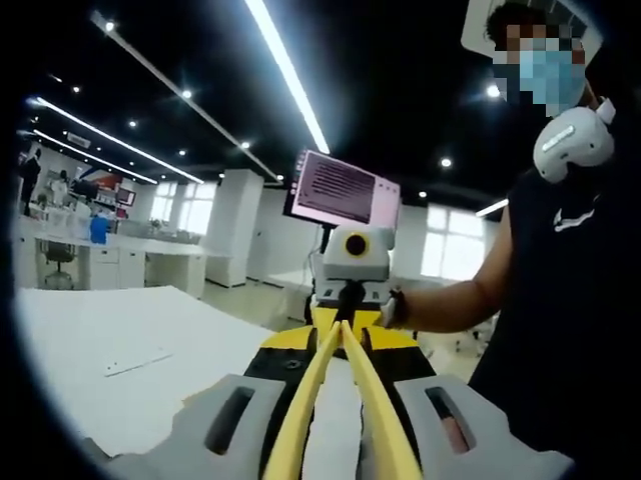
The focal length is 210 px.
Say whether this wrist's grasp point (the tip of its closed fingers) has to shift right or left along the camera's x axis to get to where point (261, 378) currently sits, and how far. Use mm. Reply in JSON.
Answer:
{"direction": "left", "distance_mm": 24}

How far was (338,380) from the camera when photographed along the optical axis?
563mm

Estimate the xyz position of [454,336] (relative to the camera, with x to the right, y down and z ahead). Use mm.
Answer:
(2007, 1707, 2928)

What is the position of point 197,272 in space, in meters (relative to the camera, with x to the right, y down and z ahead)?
(-2.119, 0.545, 2.694)

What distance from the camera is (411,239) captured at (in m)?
4.58

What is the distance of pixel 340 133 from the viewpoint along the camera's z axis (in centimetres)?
296.9

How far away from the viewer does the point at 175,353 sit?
17.24 inches

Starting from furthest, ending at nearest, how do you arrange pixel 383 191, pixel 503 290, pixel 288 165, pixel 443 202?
1. pixel 443 202
2. pixel 288 165
3. pixel 383 191
4. pixel 503 290

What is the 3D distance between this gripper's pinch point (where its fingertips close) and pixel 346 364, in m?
0.70

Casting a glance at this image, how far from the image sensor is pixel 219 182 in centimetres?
483.2

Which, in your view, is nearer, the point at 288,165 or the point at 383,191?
the point at 383,191

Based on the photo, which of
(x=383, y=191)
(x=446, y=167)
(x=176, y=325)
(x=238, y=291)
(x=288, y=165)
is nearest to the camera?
(x=176, y=325)

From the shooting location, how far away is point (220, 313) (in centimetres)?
89.6

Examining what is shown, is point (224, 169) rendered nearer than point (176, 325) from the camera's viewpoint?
No

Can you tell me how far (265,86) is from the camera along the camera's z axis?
207.4cm

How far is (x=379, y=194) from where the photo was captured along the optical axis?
1.10 m

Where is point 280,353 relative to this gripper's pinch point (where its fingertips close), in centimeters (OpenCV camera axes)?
(-2.1, 0.0, -4.6)

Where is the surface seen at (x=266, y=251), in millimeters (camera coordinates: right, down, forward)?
(-1696, 357, 4942)

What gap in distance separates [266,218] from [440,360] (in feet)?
15.40

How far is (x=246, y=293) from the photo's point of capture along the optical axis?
12.716 feet

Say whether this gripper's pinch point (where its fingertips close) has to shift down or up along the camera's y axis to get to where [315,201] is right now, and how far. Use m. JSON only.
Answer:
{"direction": "up", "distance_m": 0.208}

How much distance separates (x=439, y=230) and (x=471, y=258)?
3.541ft

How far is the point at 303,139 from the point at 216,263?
3.06 meters

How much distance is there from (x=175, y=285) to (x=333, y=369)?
3022 mm

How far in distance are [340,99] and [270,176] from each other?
2888 millimetres

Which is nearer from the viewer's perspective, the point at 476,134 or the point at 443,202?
the point at 476,134

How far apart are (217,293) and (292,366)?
13.318 ft
